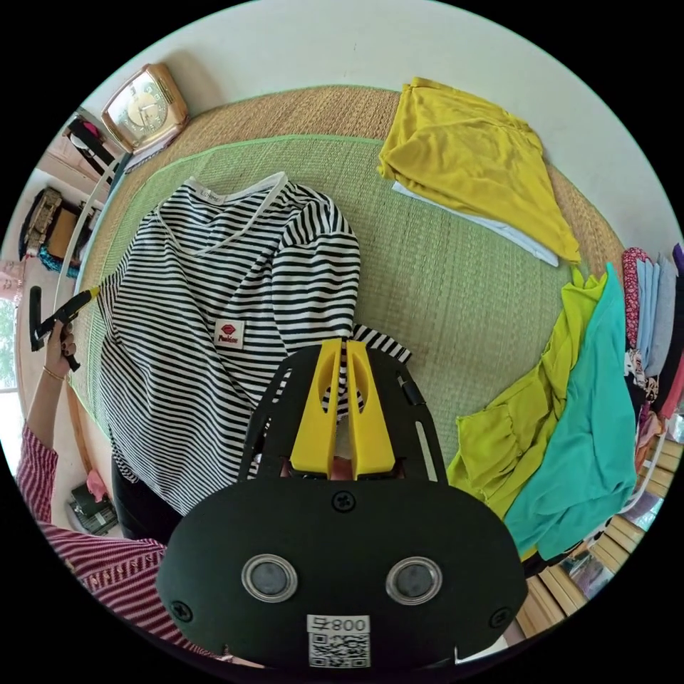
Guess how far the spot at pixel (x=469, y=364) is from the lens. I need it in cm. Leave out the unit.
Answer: 21.1
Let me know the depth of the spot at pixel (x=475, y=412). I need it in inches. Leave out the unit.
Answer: 8.2
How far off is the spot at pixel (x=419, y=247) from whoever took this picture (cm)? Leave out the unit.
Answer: 21.5
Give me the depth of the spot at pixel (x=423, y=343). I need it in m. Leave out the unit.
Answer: 0.217
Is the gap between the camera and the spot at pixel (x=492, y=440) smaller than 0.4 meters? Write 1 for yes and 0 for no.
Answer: 1
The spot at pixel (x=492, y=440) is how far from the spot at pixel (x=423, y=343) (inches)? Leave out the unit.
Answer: 5.5
